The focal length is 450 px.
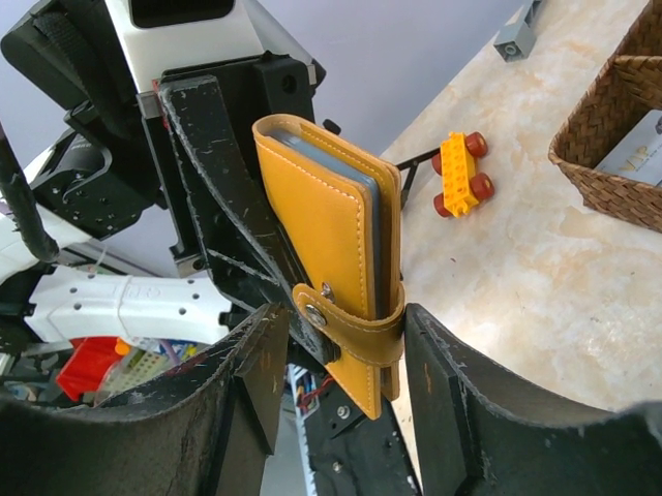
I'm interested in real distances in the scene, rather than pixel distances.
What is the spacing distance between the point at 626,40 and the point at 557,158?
0.107m

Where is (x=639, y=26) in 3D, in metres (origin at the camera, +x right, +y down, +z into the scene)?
(0.238, -0.171, 0.330)

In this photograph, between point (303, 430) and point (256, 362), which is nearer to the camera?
point (256, 362)

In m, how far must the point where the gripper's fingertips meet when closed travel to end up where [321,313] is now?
0.008

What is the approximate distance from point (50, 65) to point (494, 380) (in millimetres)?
264

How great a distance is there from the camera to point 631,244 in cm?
33.5

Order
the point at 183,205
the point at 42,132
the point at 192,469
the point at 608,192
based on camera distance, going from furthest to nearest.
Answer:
the point at 42,132 > the point at 608,192 > the point at 183,205 > the point at 192,469

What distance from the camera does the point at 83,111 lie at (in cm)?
25.4

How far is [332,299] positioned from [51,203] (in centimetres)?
23.8

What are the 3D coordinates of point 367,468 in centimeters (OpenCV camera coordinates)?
(3.6, 21.3, 42.6)

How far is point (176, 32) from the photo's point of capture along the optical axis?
0.182 m

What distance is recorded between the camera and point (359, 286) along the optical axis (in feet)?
0.462

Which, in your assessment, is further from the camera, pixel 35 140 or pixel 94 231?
pixel 35 140

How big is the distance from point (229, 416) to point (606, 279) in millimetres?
348

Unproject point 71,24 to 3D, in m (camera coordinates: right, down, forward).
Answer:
(-0.122, -0.106, 0.216)

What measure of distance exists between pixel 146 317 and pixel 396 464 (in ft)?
0.909

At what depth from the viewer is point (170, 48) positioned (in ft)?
0.604

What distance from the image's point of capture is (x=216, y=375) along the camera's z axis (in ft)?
0.284

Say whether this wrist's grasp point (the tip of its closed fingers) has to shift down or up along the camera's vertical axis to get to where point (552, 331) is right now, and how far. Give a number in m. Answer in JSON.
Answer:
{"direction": "down", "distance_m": 0.046}

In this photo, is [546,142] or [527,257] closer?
[527,257]

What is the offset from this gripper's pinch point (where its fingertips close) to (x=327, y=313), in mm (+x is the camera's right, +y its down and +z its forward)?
(-5, 1, 2)

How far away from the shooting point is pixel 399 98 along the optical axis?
68.4 centimetres

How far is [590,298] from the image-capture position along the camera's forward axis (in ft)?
1.123

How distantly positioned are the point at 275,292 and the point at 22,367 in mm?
3011

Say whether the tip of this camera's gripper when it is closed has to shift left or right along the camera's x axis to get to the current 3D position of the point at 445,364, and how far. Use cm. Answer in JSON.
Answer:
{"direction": "right", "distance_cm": 2.0}

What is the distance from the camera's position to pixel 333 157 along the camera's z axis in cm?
14.7

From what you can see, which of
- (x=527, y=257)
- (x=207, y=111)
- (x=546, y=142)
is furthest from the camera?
(x=546, y=142)
